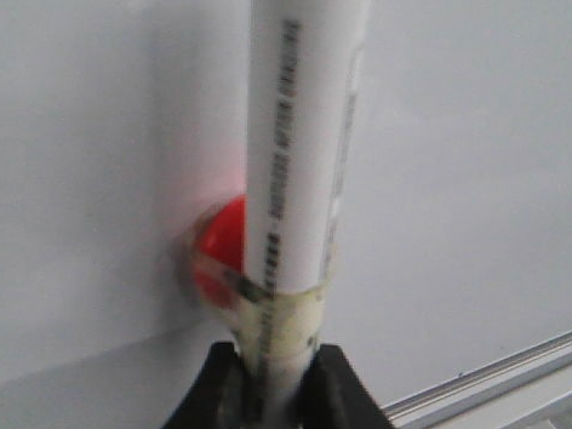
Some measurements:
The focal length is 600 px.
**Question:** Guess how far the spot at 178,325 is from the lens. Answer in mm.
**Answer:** About 132 millimetres from the camera.

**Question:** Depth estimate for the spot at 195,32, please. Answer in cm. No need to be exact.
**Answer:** The depth is 9 centimetres.

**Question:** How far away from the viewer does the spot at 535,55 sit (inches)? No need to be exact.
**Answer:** 5 inches, roughly.

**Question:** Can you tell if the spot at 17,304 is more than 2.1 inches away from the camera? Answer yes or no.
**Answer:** yes

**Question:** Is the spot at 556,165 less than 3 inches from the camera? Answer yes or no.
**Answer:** no

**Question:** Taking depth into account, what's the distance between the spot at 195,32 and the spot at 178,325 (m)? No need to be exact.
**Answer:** ~0.07 metres

